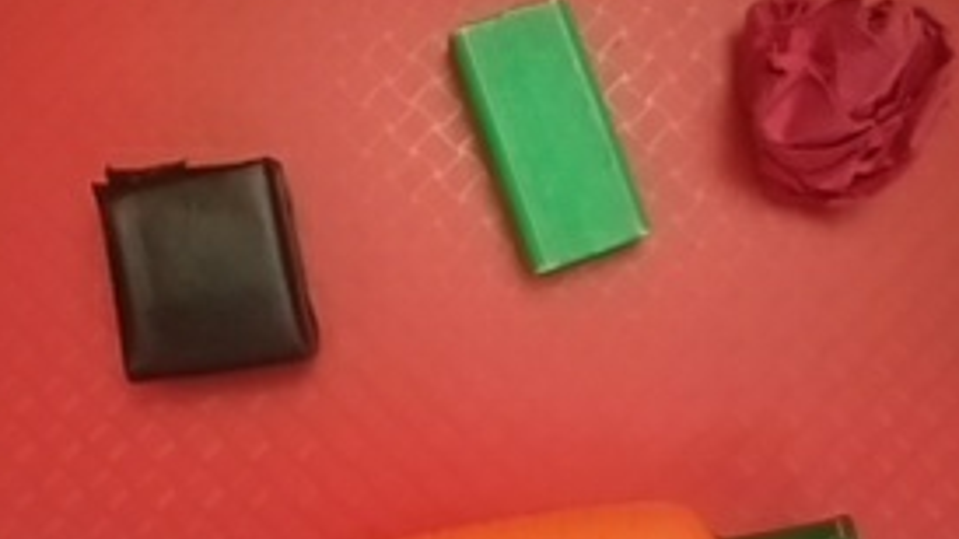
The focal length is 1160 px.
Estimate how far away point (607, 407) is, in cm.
28.7
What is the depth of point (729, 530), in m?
0.285
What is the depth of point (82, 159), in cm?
29.1
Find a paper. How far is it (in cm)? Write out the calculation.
Pixel: (838, 92)
Endpoints: (736, 83), (926, 114)
Size in the image = √((926 - 736)² + (114 - 83)²) = 193 px
True size ≈ 4.6 cm
Distance from the camera = focal length × true size / size in the image = 1160 × 4.6 / 193 = 27.6 cm
